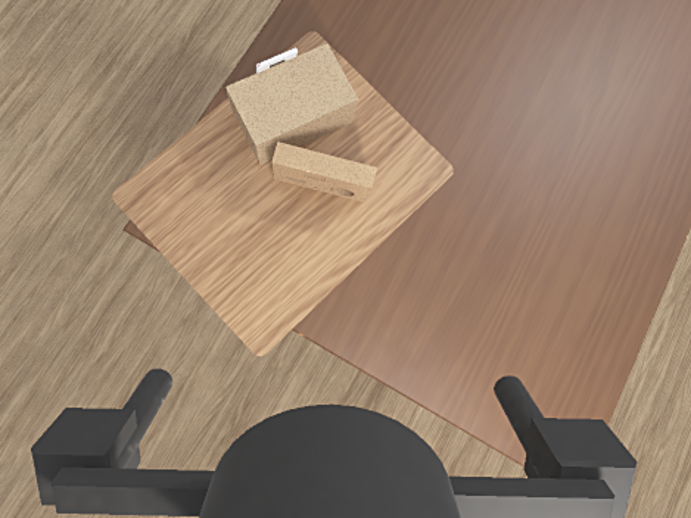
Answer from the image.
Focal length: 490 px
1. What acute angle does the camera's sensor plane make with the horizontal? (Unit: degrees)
10
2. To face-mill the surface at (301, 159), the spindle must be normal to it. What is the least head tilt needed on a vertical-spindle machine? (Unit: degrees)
0
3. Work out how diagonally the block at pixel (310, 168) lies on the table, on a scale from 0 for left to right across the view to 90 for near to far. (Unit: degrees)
14
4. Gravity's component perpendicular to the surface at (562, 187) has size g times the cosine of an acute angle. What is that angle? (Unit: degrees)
0
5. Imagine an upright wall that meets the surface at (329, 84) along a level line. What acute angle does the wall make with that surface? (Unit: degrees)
90
